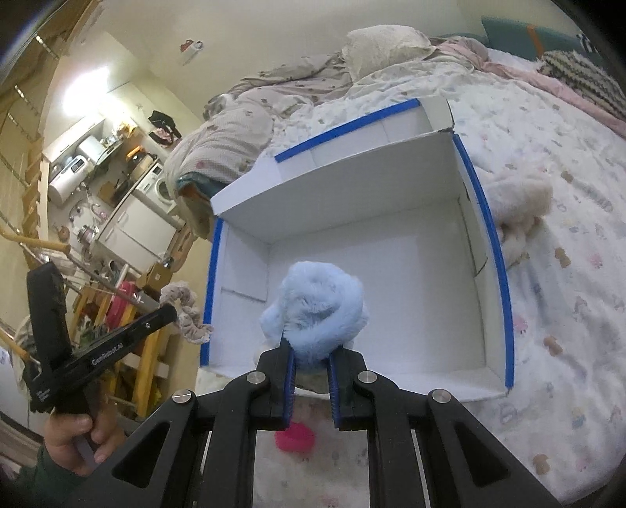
Between the surface at column 265, row 293 and the surface at column 390, row 297, the one that comes first in depth is the surface at column 390, row 297.
Of the pair the surface at column 146, row 226 and the surface at column 407, row 225, the one farther out is the surface at column 146, row 226.
The distance from the camera to the surface at column 295, row 71 is 42.9 inches.
Going straight from the surface at column 265, row 293 to the surface at column 234, row 324 covers 3.5 inches.
